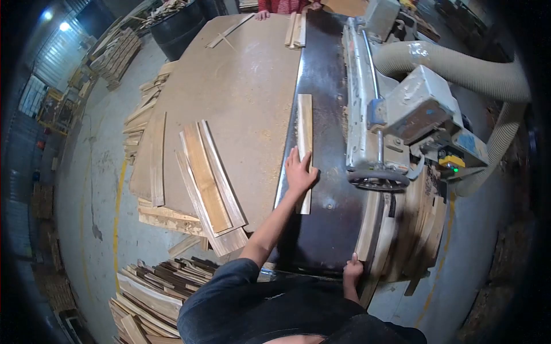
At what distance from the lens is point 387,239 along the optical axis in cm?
53.3

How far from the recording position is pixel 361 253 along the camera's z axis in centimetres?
57.1

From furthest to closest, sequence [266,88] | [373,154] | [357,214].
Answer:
[266,88]
[357,214]
[373,154]

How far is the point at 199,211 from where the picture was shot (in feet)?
2.17

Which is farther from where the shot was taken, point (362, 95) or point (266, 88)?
point (266, 88)

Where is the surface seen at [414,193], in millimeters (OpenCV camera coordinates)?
(610, 87, 568)

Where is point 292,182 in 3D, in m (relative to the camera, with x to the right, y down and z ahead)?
(0.072, 0.034, 0.611)

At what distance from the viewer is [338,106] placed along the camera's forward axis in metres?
0.70

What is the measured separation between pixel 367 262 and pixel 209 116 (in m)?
0.93

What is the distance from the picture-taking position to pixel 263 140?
72.0 cm

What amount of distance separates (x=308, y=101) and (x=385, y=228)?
0.61 meters

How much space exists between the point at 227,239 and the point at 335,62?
0.99 m

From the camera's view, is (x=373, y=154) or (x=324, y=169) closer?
(x=373, y=154)

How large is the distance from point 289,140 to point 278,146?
0.167ft

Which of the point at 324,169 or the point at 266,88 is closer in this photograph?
the point at 324,169

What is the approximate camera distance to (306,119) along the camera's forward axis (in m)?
0.69

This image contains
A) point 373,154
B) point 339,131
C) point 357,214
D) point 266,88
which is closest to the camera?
point 373,154

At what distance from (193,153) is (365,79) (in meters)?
0.77

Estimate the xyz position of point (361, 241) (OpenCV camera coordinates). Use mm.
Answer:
(345, 264, 581)

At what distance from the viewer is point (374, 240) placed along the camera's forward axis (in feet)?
1.85

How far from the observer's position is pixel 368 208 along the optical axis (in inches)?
23.99

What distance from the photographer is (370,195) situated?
62.5 cm

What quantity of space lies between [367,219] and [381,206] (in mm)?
76
